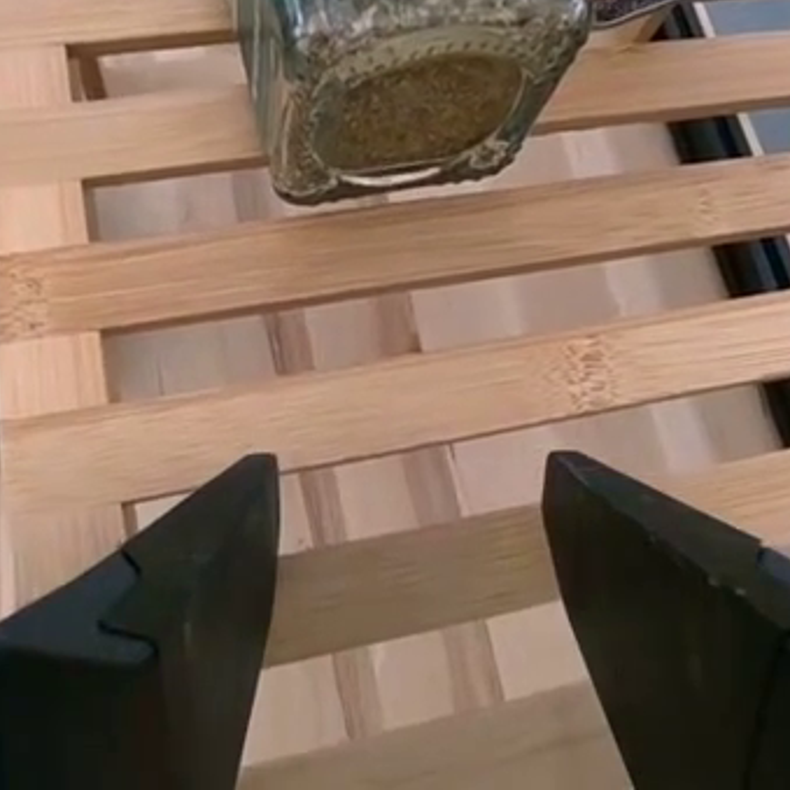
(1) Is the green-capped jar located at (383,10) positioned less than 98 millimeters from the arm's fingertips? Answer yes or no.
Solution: Yes.
